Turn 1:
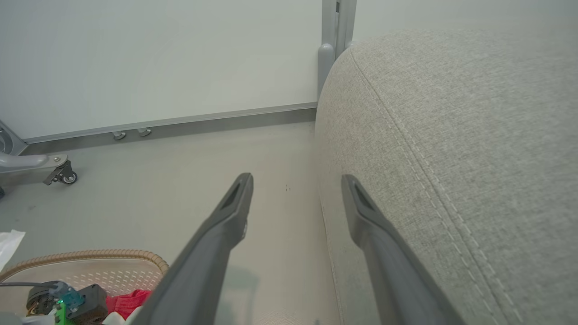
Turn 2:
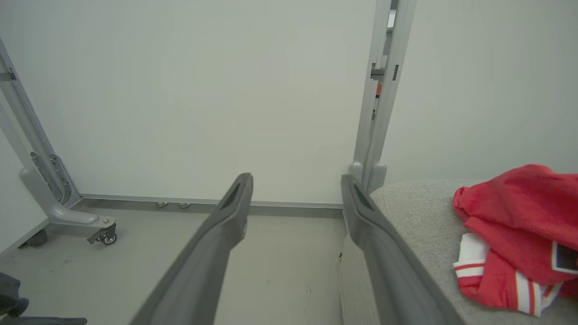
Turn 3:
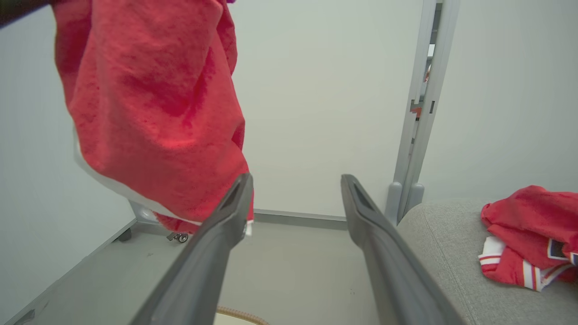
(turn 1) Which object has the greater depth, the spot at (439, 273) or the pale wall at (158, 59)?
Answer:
The pale wall at (158, 59).
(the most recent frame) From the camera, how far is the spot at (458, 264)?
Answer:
11.8 inches.
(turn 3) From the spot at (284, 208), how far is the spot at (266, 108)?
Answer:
14.7 inches.
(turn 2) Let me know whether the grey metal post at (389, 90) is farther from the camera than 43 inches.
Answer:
No.
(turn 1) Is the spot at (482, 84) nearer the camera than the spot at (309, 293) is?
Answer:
Yes.
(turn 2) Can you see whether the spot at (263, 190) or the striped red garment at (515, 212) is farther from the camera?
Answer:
The spot at (263, 190).
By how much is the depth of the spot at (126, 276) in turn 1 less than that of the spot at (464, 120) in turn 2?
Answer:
9.4 inches.
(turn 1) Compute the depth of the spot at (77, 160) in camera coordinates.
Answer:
25.5 inches.
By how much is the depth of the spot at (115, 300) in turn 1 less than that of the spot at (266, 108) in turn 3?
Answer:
15.2 inches.
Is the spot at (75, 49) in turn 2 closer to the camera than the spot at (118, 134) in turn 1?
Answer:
Yes.
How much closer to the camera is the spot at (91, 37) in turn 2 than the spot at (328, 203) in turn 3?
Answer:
11.1 inches.
